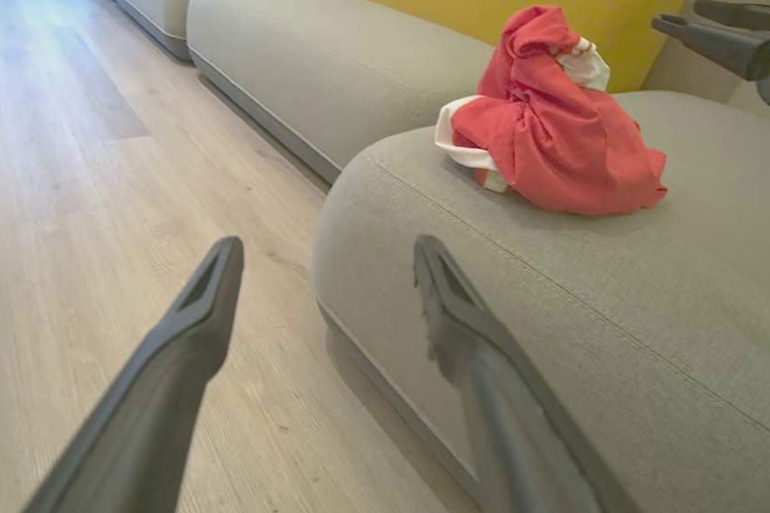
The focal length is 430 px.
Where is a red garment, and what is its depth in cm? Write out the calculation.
Position in the image: (556, 132)
Edges: (493, 56), (605, 214)
Apparent size = sqrt((605 - 493)^2 + (214 - 56)^2) = 194 px
Actual size ≈ 18.5 cm
Distance = focal length * actual size / apparent size = 430 * 18.5 / 194 = 41.0 cm
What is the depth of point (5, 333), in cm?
60.4
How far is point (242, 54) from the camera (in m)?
1.219
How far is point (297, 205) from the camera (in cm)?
99.9
